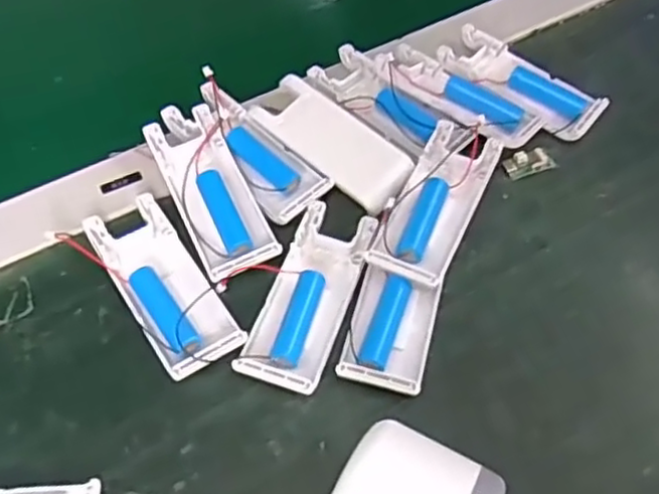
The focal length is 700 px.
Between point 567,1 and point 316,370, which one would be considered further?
point 567,1

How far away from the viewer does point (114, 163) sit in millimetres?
397

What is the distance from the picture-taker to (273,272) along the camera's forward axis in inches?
13.87

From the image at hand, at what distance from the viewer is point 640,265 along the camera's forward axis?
374mm

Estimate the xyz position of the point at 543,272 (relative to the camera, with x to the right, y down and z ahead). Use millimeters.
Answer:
(114, 13, 371)

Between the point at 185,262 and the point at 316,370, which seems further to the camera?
the point at 185,262

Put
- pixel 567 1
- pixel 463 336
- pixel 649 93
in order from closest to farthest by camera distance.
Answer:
1. pixel 463 336
2. pixel 649 93
3. pixel 567 1

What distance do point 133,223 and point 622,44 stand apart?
347mm

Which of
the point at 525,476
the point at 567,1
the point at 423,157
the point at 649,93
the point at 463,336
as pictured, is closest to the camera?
the point at 525,476

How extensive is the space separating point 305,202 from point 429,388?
0.12 m

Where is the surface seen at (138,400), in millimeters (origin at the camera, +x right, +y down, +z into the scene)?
(-87, 70, 319)

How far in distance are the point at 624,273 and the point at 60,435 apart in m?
0.29

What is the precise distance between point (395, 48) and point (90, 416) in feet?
0.94

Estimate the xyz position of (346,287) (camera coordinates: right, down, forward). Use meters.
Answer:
(0.009, 0.020, 0.354)

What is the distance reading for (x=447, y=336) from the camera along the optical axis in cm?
34.3

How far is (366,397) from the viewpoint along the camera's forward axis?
1.060 ft

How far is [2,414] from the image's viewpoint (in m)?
0.31

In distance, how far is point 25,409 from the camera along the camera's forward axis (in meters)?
0.31

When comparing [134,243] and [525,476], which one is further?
[134,243]

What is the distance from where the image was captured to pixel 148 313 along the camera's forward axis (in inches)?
13.23

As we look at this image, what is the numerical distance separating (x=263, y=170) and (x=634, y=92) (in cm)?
24.7

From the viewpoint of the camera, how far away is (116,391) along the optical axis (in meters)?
0.32

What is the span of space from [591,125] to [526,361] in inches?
6.48
